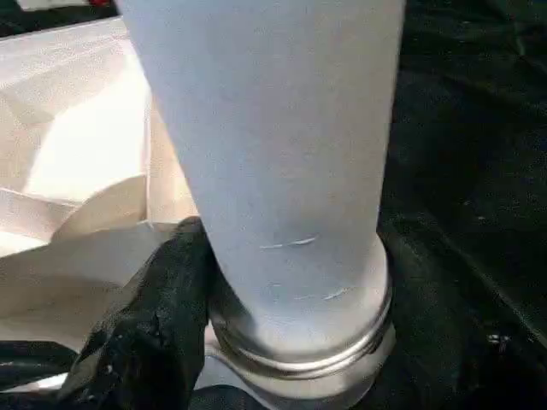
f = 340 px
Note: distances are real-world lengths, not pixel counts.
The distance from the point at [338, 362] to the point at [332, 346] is 0.2 in.
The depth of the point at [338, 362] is 3.5 in.
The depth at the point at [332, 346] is 3.4 in.
